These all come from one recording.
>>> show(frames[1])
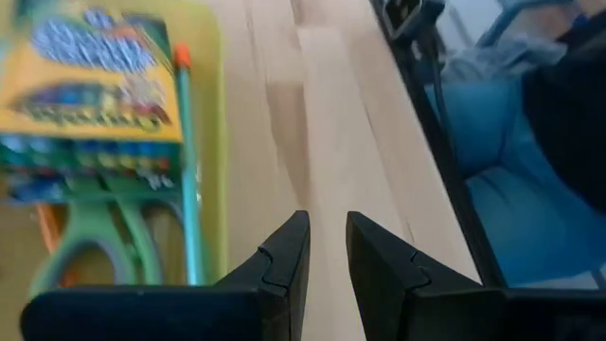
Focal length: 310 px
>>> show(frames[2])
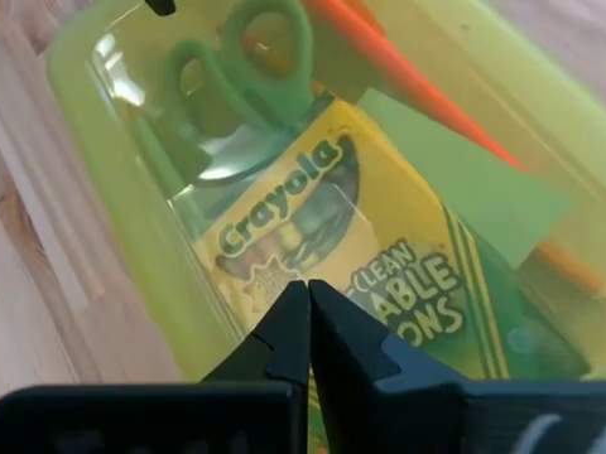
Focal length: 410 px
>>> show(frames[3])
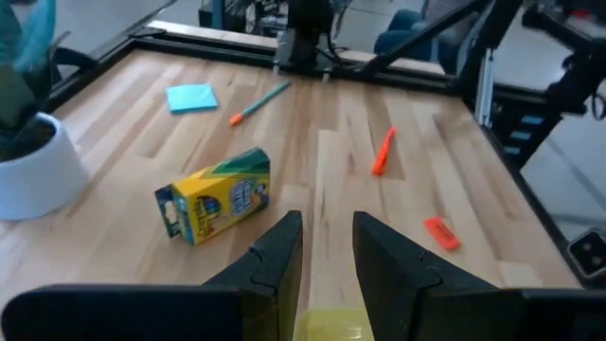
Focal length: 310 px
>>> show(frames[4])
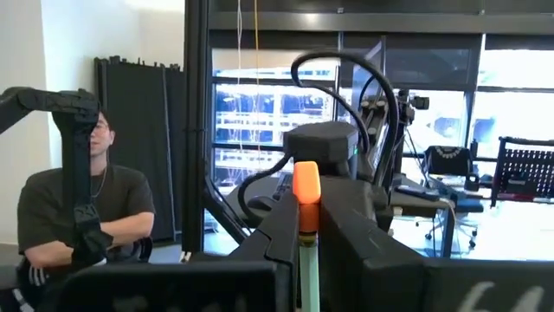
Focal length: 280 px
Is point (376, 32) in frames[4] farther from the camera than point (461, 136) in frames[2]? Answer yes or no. Yes
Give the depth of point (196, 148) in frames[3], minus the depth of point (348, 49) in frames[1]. 0.146 m
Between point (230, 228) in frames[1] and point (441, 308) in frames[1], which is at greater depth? Point (230, 228) in frames[1]
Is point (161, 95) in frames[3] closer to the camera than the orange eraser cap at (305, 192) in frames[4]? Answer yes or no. No
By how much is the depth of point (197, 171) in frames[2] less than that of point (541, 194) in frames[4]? 1.710 m
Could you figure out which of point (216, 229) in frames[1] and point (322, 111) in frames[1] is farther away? Point (322, 111) in frames[1]
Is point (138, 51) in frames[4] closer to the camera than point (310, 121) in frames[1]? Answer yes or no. No
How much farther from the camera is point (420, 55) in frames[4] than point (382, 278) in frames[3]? 3.295 m
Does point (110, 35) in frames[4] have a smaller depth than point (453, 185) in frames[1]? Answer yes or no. No
